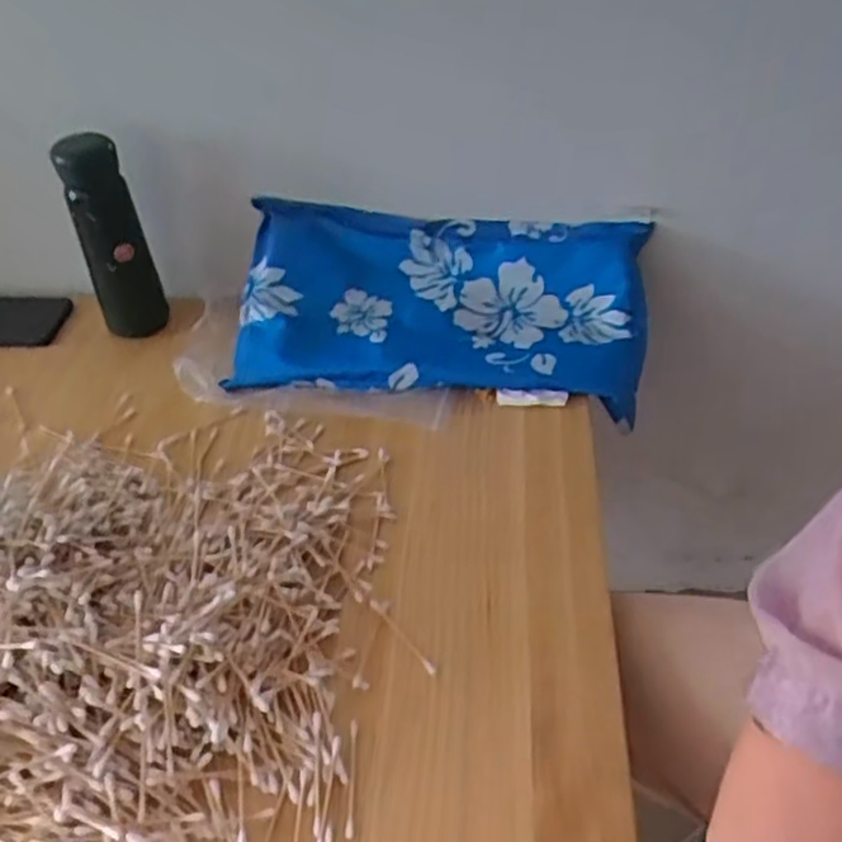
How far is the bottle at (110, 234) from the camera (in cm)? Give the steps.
Endpoints: (76, 132), (145, 337)
Physical span: about 19.4 cm
Apparent span = sqrt((145 - 76)^2 + (337 - 132)^2) = 216 px
Focal length: about 820 px
Distance = focal length * physical span / apparent span = 820 * 19.4 / 216 = 73.6 cm
